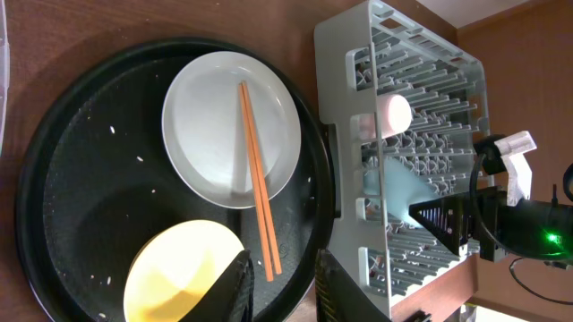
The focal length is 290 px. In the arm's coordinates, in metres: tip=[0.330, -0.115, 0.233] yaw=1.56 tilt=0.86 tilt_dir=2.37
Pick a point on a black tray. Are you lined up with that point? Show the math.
Black tray: at (102, 199)
Spot straight below the gripper: (130, 218)
Offset right in the picture ≈ -0.025 m
Offset up in the picture ≈ 0.018 m
Picture right, in the arm's axes = (cos(yaw), sin(yaw)) = (cos(1.56), sin(1.56)) = (0.011, 1.000)
Picture up, in the arm's axes = (-sin(yaw), cos(yaw)) = (-1.000, 0.011)
Move = offset right × picture right + offset up × picture up = -0.025 × (0.011, 1.000) + 0.018 × (-1.000, 0.011) = (-0.018, -0.025) m
New position = tip + move = (0.330, -0.115) + (-0.018, -0.025) = (0.312, -0.140) m
Length of the move = √((-0.018)² + (-0.025)²) = 0.031 m
Lined up (within 0.02 m)? 0.031 ≥ 0.02, so no
